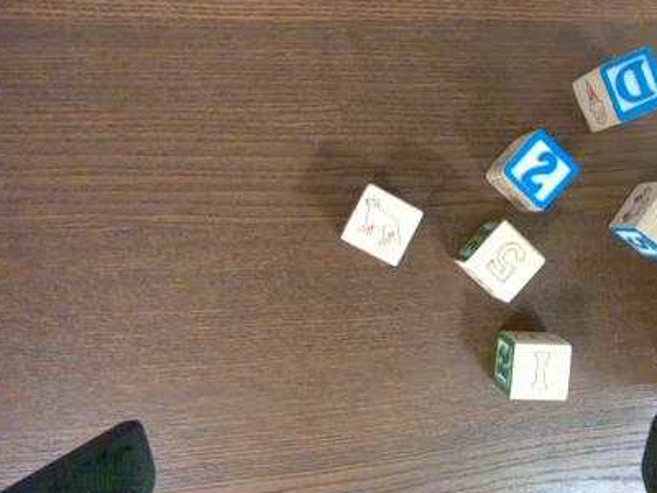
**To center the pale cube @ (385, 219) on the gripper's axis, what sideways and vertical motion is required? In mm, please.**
8mm to the left, then 24mm down

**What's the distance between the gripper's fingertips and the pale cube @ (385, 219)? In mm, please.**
about 171mm

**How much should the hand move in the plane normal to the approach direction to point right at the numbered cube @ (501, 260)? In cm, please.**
5cm to the right, then 5cm down

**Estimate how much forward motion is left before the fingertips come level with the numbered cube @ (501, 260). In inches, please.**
about 7in

